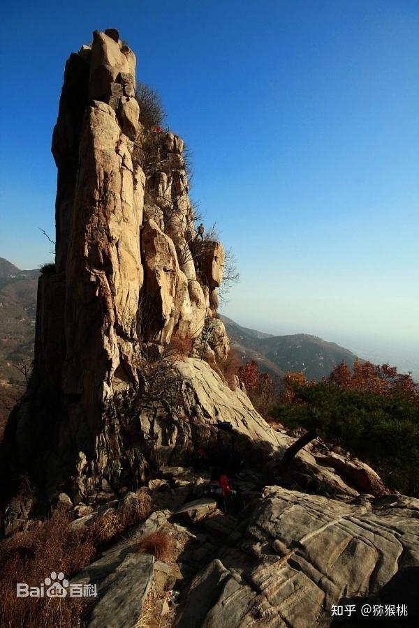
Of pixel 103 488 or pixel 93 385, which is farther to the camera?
pixel 93 385

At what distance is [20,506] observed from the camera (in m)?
10.8

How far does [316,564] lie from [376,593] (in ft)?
3.12

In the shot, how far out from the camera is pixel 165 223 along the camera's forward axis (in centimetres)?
1831

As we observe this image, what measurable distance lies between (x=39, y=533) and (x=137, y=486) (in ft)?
10.7

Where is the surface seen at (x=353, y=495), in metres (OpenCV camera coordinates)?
(5.03, 6.33, 11.27)

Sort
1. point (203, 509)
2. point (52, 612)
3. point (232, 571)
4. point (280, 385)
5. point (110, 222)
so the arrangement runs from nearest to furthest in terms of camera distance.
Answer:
1. point (52, 612)
2. point (232, 571)
3. point (203, 509)
4. point (110, 222)
5. point (280, 385)

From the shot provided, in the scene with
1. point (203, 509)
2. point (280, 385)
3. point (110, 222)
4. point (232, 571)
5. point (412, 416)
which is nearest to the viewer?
point (232, 571)

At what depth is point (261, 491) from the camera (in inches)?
344

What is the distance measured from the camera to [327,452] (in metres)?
15.7

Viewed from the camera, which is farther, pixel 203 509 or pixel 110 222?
pixel 110 222

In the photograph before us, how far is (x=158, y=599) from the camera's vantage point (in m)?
5.50

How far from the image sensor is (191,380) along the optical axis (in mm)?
13336

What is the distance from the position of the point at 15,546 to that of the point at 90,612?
2.99 meters

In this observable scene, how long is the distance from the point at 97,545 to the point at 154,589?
7.37 feet

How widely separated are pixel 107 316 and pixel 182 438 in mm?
5218

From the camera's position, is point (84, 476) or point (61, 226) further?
point (61, 226)

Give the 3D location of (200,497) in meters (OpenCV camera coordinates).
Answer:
(-0.26, 5.06, 8.91)

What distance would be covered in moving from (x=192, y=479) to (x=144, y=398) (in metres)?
3.40

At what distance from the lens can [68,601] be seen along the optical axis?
16.6 ft

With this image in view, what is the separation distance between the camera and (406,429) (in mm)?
9219

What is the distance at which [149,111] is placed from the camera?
1911 cm

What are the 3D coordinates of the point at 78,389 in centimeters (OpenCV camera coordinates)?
(-521, 301, 1284)
